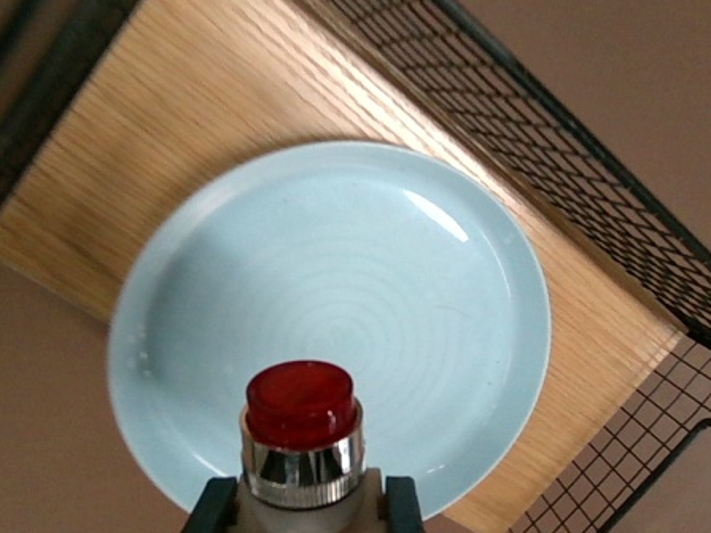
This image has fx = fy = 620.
**Question:** if the fingers only open to 40 millimeters, is the red button narrow enough for them? True or false?
**Answer:** True

**Question:** Okay, so there's the plate at <361, 256>. Is the red button closer to the camera than that, or farther?
**Answer:** Closer

**Question:** Quick one: in the image, is the red button down or up from the plate at <361, 256>?
**Answer:** Down

